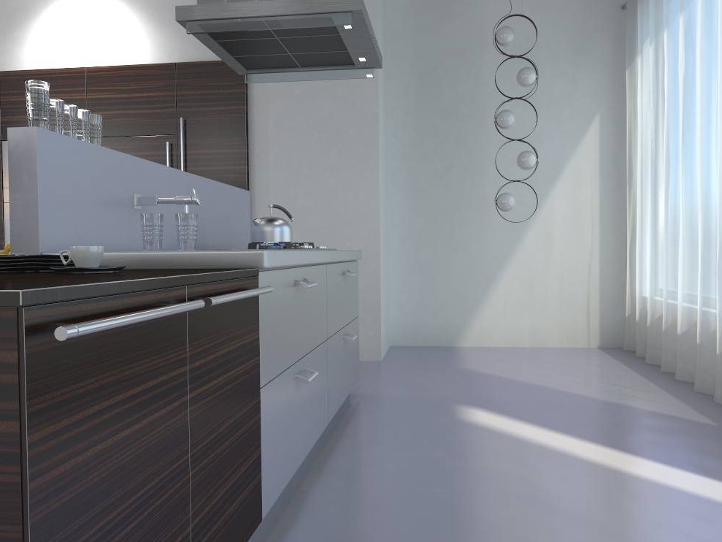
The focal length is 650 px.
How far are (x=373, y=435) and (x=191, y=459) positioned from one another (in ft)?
6.05

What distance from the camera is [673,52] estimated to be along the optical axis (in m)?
4.52

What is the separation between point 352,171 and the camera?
209 inches

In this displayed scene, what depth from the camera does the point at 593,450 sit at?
2.90 m

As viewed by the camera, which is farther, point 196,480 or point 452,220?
point 452,220

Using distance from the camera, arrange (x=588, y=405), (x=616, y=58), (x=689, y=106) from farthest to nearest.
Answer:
1. (x=616, y=58)
2. (x=689, y=106)
3. (x=588, y=405)

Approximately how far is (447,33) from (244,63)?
278cm

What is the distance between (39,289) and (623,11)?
6138 mm

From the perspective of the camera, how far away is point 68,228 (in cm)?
218

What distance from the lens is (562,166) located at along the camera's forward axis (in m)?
5.93

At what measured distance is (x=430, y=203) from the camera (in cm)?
609

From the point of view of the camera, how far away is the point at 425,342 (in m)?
6.14

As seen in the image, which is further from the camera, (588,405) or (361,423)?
(588,405)

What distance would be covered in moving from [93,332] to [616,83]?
5865 mm

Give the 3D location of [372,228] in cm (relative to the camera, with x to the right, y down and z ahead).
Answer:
(10, -34, 530)

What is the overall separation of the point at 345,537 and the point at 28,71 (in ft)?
17.1

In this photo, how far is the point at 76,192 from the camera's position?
2231 mm

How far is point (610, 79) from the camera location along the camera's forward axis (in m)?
5.85

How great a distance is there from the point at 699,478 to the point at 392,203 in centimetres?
402

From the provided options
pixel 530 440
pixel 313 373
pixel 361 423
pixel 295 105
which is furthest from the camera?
pixel 295 105

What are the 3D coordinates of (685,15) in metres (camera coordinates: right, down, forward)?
(2.13, -1.67, 4.23)

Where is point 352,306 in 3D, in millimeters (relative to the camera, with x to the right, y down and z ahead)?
(-52, 210, 3838)
